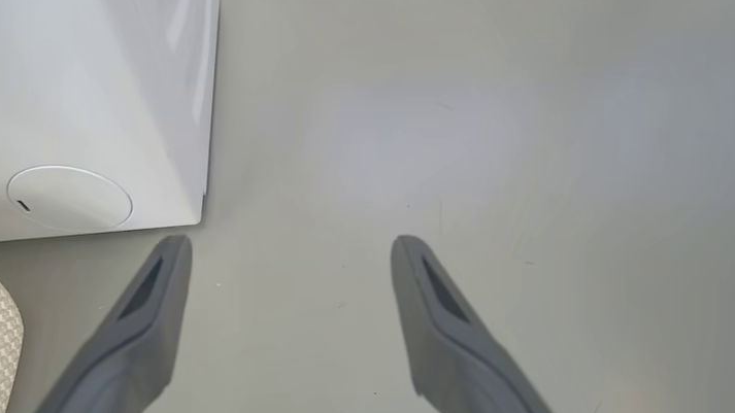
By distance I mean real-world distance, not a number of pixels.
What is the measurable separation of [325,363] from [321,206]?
0.153 metres

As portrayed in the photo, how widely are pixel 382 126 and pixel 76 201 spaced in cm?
32.4

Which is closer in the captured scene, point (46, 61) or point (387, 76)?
point (46, 61)

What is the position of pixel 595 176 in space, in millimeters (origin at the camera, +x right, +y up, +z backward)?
(218, 30, -536)

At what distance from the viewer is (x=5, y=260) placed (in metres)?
0.462

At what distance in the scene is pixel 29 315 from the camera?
1.424 feet

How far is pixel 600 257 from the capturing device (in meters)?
0.489

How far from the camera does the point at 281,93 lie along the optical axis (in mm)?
593

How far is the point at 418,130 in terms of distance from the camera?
56.6cm

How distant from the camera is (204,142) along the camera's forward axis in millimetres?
509

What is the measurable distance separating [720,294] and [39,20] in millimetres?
555

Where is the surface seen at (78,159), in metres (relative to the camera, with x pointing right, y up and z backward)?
(-0.230, 0.037, -0.372)

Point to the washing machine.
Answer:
(27,5)

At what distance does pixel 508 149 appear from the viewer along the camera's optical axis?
55.3 cm

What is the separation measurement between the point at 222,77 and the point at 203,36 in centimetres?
7.1

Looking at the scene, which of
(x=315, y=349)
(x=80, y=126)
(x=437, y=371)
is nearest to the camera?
(x=437, y=371)

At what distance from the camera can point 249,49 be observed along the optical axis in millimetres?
634

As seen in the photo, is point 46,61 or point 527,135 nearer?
point 46,61
